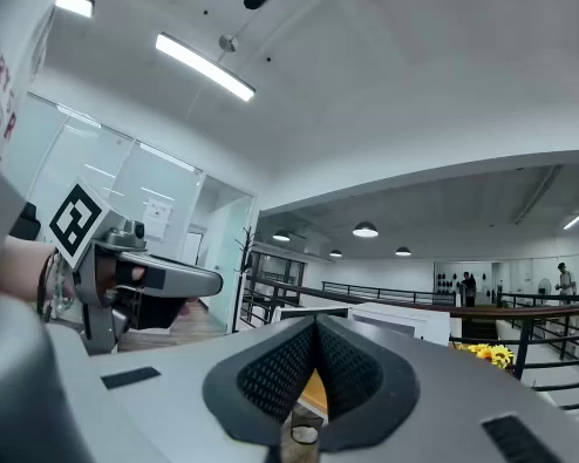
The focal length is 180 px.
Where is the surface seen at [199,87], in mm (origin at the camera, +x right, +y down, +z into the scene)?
(-1361, -2042, 2065)

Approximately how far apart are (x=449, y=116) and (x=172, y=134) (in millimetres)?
3398

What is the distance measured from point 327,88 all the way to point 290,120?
2.699 feet

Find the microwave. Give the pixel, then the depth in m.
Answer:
(401, 320), 0.520 m

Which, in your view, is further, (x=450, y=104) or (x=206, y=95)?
(x=206, y=95)

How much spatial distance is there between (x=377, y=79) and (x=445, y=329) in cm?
262.1

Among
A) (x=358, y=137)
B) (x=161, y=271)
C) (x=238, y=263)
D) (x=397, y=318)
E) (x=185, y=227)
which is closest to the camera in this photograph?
(x=161, y=271)

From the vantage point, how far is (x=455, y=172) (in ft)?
3.435

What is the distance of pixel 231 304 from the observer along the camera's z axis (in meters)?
2.533

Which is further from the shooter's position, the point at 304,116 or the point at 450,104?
the point at 304,116

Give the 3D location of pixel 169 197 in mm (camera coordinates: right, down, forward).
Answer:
(-1612, -446, 2188)

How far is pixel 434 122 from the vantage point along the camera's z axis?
46.46 inches

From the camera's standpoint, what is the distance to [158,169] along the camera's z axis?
2.108 metres

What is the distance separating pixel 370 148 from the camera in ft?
5.575

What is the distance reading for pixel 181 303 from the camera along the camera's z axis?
0.172 meters

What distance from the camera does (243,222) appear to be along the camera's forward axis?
2.978m

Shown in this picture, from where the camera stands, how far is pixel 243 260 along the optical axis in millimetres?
2591

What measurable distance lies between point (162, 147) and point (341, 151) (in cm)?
241.8
